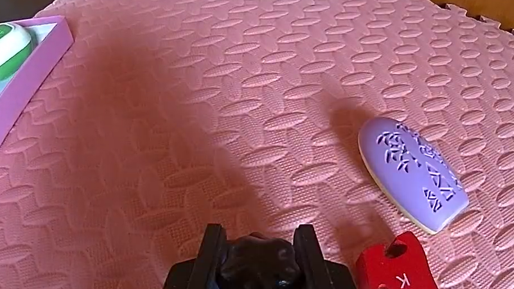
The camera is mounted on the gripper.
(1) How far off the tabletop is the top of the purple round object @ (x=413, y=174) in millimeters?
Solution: 29 mm
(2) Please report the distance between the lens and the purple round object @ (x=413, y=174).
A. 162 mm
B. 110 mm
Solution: A. 162 mm
